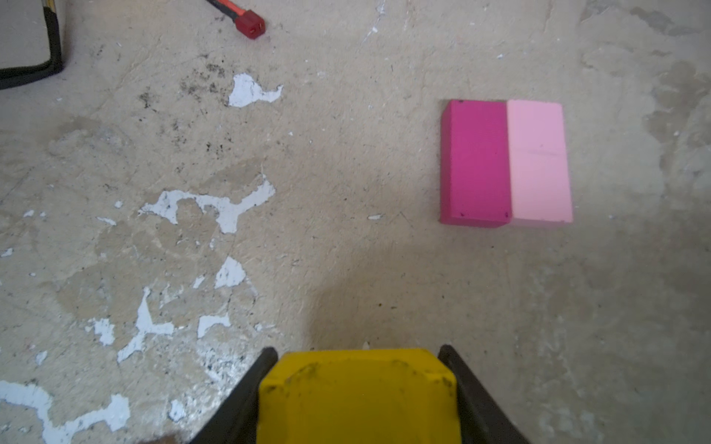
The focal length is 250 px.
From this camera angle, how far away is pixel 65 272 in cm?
12.5

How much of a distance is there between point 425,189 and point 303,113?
8.0 cm

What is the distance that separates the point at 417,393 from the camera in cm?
7.2

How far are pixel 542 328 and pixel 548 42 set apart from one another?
0.521 feet

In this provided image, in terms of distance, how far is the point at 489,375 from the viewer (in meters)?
0.12

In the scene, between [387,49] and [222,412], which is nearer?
[222,412]

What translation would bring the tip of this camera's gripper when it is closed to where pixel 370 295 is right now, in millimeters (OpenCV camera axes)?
(9, -16, 30)

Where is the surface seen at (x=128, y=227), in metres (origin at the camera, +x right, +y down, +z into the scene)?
(-0.117, 0.003, 0.129)

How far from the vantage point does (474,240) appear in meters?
0.13

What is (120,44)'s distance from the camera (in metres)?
0.15

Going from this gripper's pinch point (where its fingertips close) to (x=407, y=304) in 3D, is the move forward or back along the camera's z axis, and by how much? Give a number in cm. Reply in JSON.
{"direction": "forward", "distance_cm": 2.9}

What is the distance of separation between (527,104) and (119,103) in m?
0.23

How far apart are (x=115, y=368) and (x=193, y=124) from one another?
0.12 m

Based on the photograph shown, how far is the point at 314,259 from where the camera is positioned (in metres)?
0.13

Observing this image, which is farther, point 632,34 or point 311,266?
point 632,34

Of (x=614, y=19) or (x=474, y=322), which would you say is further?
(x=614, y=19)

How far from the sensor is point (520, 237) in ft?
0.43

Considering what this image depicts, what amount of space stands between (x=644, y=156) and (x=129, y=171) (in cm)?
28.5

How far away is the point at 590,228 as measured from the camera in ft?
0.43

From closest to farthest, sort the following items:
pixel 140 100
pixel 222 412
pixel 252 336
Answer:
pixel 222 412 → pixel 252 336 → pixel 140 100

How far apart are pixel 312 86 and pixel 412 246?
103 mm

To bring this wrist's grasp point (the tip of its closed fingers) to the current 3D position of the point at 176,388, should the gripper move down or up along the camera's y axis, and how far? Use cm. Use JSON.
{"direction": "down", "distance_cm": 2.2}

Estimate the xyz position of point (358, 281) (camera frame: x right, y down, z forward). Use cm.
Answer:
(0.2, 2.8, 12.5)

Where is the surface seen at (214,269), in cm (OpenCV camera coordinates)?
(-7.1, 2.3, 12.6)

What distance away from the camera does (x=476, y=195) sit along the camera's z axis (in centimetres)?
11.9

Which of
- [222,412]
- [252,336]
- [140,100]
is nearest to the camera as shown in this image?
[222,412]

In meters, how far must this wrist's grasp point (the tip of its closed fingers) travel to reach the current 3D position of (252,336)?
0.05
